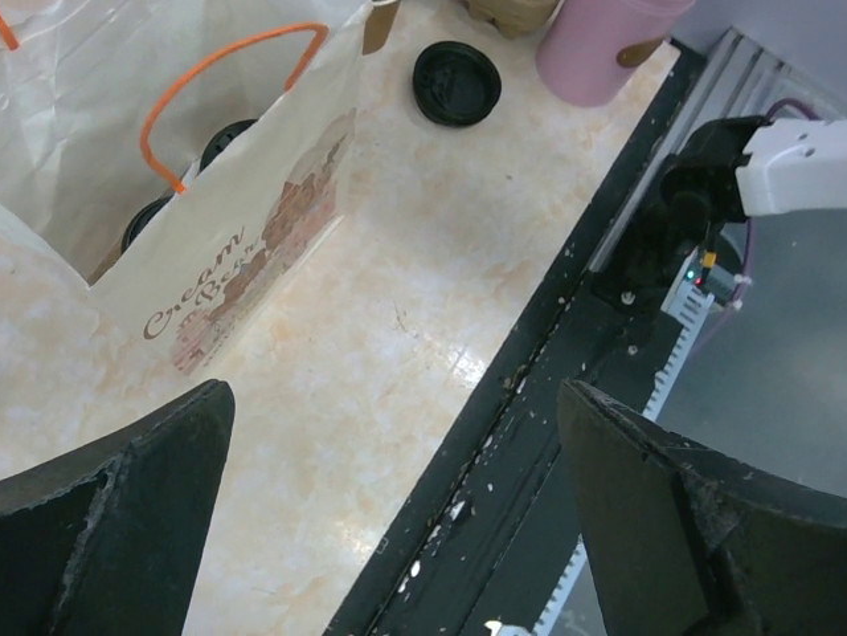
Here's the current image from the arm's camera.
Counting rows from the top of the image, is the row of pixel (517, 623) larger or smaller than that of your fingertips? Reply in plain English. The row number is larger for pixel (517, 623).
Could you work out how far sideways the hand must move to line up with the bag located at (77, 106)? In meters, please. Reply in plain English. The lateral offset of the bag from the gripper fingertips is 0.185 m left.
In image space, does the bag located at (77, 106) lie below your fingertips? No.
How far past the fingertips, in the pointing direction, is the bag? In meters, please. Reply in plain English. Measured along the approach axis, the fingertips are short of the bag by 0.226 m.
